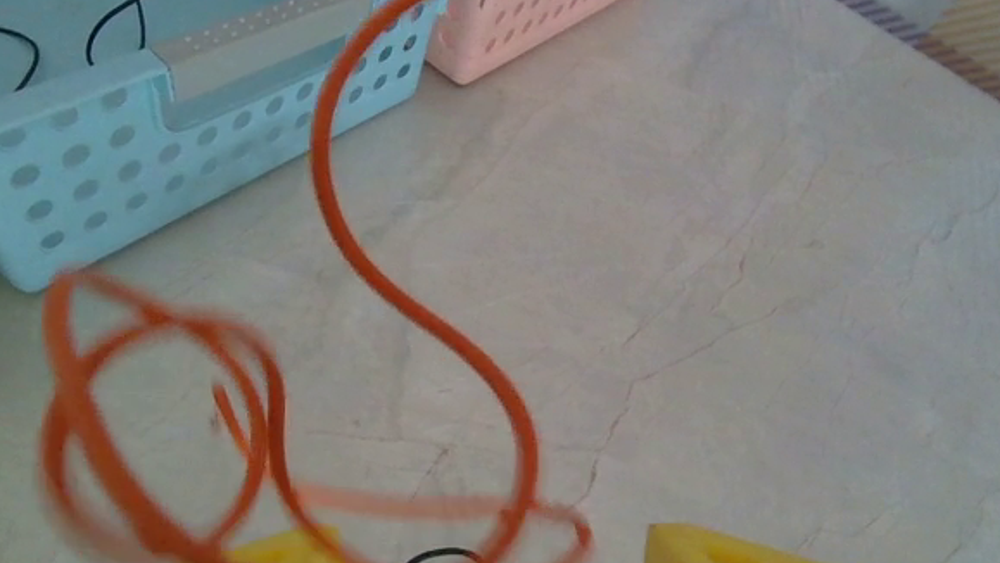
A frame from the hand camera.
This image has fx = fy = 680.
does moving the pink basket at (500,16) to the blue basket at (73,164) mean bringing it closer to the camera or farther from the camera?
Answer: closer
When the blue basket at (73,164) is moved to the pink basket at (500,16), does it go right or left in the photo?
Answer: right
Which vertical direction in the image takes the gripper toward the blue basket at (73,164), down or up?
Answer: up
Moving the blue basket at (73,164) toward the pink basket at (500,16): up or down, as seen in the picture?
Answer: up
